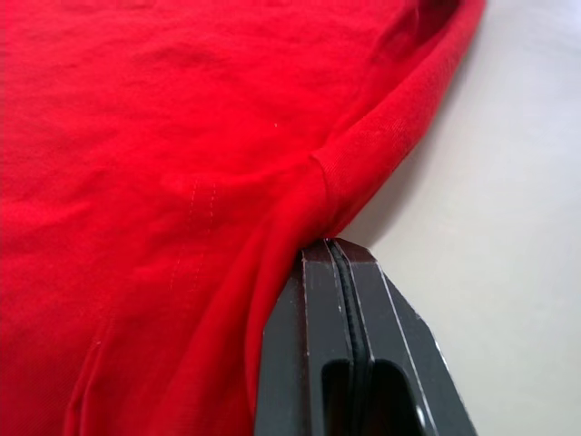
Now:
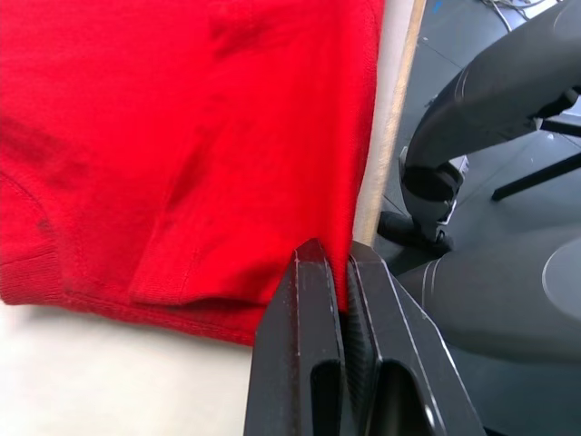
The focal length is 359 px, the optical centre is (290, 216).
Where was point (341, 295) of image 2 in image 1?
on the gripper
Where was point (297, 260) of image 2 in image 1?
on the gripper
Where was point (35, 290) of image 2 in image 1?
out of view
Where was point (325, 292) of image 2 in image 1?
on the gripper
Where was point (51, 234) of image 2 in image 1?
out of view
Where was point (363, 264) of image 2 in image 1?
on the gripper
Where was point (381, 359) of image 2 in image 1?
on the gripper
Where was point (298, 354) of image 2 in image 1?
on the gripper
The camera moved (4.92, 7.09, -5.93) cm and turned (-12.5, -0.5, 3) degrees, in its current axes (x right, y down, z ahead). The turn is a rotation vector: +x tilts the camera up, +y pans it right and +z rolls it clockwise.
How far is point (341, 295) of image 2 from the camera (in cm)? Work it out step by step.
Same point in image 1: it moves with the camera, so can't triangulate
Depth ≈ 7.5 cm
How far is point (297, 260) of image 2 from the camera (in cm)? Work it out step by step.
Same point in image 1: it moves with the camera, so can't triangulate
Depth ≈ 7.7 cm
